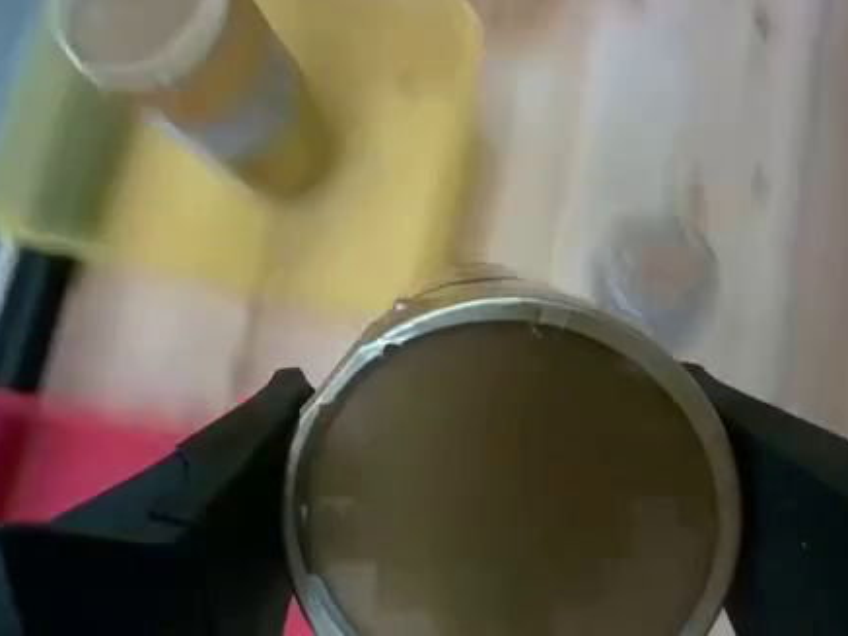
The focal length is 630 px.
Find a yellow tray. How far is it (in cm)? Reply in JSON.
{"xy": [98, 191], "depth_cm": 30.7}
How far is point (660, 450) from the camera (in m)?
0.079
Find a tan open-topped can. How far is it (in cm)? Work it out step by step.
Position in the image: (512, 489)
Opposite edges: (292, 452), (730, 452)
Apparent size = 730 − 292 = 438 px
Real size ≈ 5.6 cm
Distance from the camera = focal length × real size / apparent size = 630 × 5.6 / 438 = 8.1 cm
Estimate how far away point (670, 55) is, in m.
0.287
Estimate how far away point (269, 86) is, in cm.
23.3
